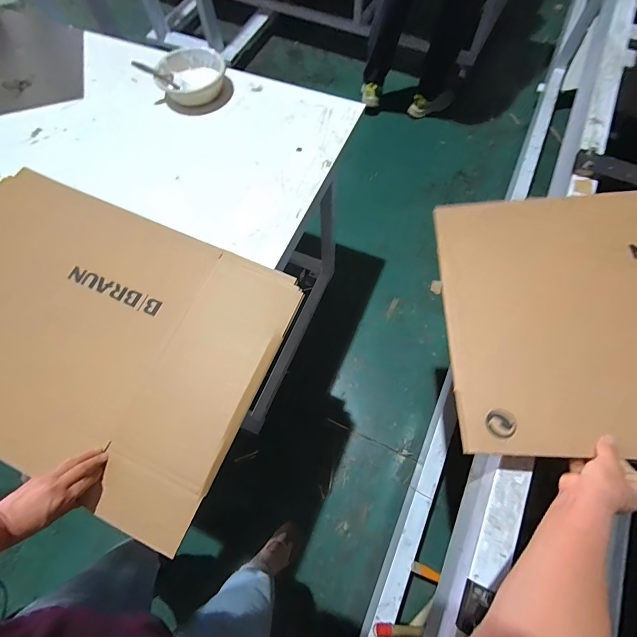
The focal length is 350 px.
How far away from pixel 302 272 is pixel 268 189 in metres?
0.609

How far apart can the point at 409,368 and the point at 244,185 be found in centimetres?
92.0

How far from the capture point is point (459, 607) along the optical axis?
19.46 inches

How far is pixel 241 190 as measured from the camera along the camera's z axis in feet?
2.861

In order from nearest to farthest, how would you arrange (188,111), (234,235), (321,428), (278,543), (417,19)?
(234,235)
(188,111)
(278,543)
(321,428)
(417,19)

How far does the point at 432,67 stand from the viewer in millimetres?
1721

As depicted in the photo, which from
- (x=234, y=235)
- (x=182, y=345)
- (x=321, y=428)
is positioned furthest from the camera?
(x=321, y=428)

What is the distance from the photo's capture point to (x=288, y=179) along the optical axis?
0.873m

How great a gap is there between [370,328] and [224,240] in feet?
2.593

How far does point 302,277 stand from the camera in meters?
1.479

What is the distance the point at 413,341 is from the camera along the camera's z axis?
1.408 m

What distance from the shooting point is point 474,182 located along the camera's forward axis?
1699 mm

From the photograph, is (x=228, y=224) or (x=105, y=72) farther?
(x=105, y=72)

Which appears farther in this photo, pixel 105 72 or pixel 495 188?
pixel 495 188

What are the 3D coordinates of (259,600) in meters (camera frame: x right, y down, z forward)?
(-0.117, 0.564, 0.695)

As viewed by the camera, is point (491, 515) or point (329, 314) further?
point (329, 314)

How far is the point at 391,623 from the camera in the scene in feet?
2.890

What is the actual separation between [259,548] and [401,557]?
50.1cm

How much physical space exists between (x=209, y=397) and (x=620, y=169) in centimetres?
100.2

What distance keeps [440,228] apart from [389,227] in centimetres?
107.9

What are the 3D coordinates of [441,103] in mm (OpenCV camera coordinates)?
(654, -1147, 1855)

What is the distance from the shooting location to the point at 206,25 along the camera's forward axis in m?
1.923

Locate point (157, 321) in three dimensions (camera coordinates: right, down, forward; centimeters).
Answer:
(-31.6, 0.7, 68.3)
